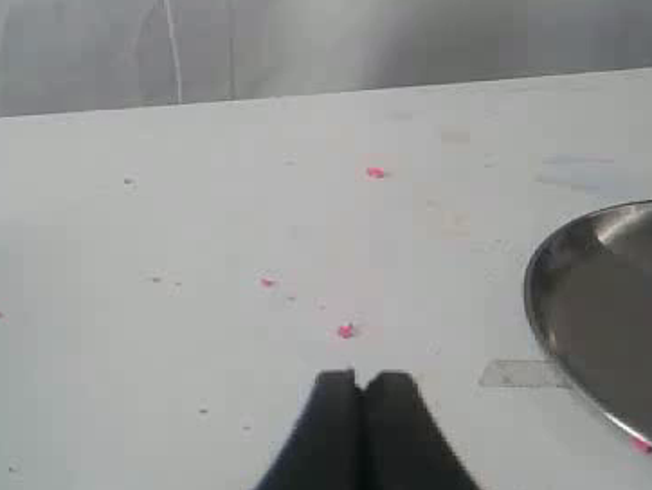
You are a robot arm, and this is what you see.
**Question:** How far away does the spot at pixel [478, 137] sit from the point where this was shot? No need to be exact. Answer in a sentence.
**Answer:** From where the picture was taken, the spot at pixel [478, 137] is about 652mm away.

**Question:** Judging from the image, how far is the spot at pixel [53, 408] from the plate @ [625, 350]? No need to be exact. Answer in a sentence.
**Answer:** The vector from the spot at pixel [53, 408] to the plate @ [625, 350] has a length of 256mm.

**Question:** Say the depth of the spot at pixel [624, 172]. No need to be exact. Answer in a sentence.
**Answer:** Along the camera's viewing axis, the spot at pixel [624, 172] is 600mm out.

